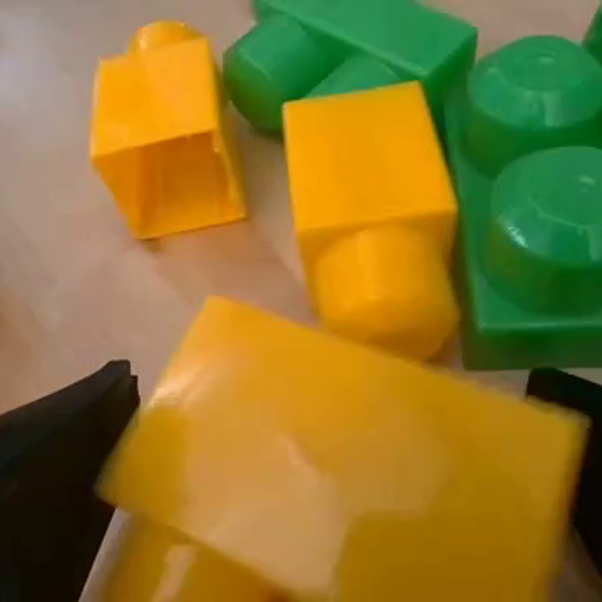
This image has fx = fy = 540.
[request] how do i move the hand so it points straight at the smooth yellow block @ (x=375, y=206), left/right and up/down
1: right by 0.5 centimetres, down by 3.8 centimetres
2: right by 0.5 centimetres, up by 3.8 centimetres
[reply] 2
